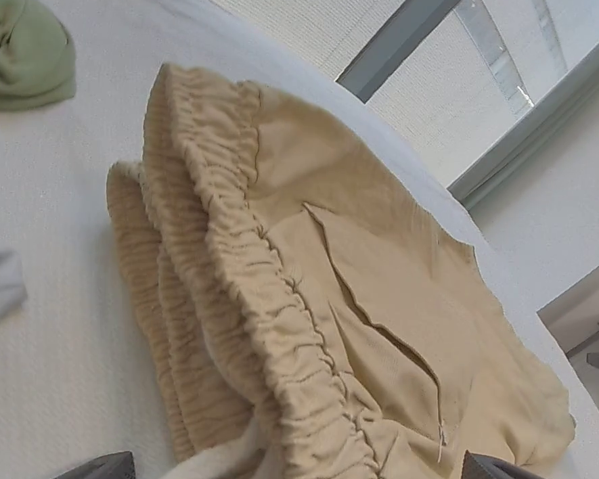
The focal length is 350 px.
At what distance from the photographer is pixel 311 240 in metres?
0.15

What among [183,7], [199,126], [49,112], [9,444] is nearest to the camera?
[9,444]

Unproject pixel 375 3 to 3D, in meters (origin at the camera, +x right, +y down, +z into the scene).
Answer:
(0.302, -0.948, 1.270)

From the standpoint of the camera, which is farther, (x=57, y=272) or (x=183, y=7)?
(x=183, y=7)

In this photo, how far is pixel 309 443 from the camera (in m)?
0.06

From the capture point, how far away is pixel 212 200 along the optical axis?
0.09 meters

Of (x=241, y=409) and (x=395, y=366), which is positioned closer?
(x=241, y=409)

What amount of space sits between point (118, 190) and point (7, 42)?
0.10 meters

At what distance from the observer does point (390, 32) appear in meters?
1.32

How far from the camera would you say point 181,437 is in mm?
86

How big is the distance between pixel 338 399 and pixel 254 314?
0.03 m

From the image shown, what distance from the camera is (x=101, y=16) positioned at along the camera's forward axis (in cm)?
26.2

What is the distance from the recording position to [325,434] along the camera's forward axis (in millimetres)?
66

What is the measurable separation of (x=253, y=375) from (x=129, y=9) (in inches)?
16.24

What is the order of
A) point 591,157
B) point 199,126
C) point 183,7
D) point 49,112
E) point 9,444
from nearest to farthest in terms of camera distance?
point 9,444
point 199,126
point 49,112
point 183,7
point 591,157

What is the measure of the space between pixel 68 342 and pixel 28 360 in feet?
0.04

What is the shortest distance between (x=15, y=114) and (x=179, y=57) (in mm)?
208

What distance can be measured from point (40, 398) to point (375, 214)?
7.80 inches

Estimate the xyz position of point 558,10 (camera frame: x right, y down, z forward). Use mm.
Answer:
(1329, -1238, 1429)

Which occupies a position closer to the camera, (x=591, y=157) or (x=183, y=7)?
(x=183, y=7)

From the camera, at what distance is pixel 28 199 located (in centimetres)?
10.8

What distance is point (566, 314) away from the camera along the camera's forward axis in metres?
2.07

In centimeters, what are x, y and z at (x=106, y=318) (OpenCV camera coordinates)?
(-6.1, 2.4, 10.0)
